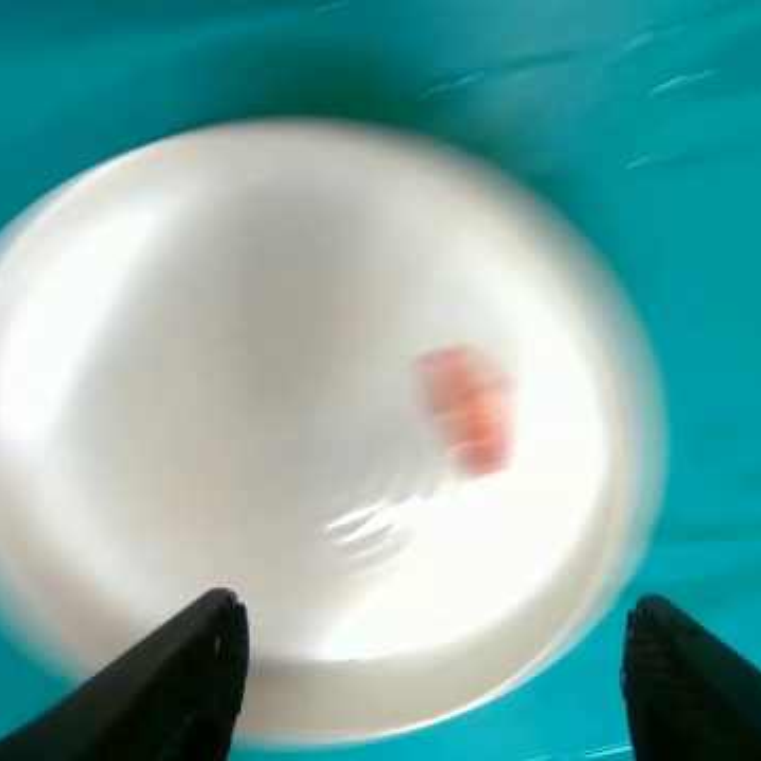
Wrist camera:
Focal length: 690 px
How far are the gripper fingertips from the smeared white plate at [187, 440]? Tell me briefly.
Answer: That's about 12.8 cm.
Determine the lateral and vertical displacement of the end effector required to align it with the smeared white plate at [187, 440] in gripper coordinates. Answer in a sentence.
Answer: It's 7.2 cm left and 3.1 cm down in the gripper's frame.
